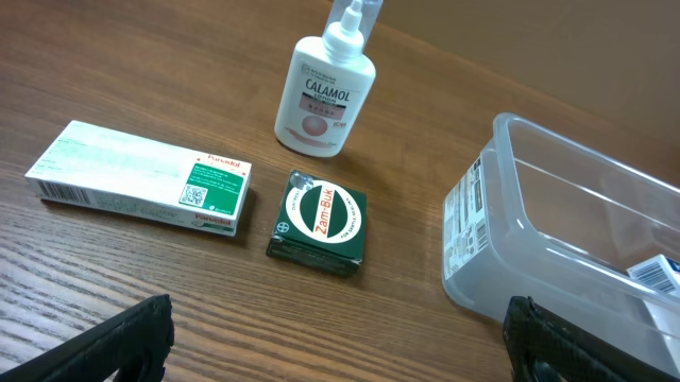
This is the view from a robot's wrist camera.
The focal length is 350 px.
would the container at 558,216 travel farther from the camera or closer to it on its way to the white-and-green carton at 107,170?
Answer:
Closer.
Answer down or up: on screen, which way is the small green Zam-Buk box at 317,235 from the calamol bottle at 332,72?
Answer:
Down.
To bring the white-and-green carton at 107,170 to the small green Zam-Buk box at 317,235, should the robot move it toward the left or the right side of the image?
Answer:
Right.
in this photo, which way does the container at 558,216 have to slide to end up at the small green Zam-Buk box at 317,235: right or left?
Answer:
Left.
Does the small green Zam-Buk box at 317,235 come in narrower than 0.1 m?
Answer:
Yes.
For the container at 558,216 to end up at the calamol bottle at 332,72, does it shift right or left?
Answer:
Left.
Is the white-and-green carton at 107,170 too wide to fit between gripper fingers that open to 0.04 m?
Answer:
Yes.
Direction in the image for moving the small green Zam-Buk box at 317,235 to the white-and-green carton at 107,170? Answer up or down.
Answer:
Up.
